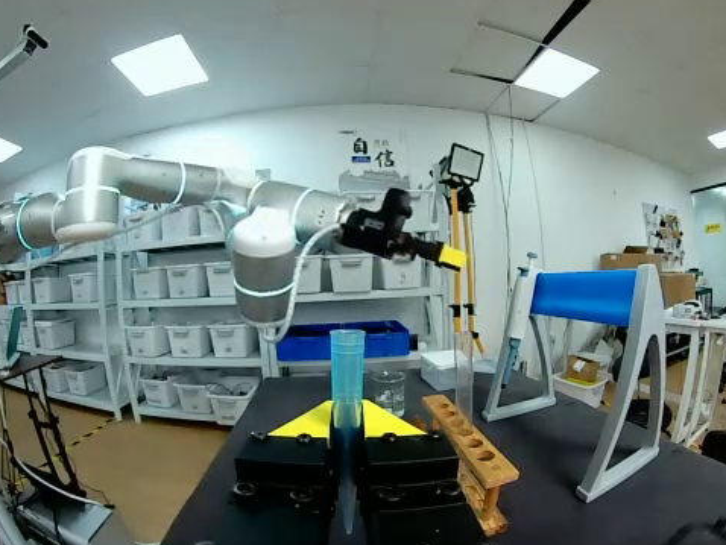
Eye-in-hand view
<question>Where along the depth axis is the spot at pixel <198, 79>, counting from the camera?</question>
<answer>1.889 m</answer>
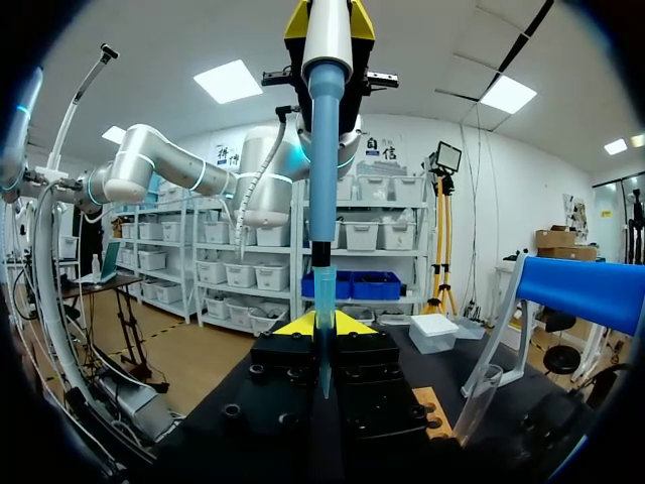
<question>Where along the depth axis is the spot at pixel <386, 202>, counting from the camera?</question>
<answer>1.746 m</answer>
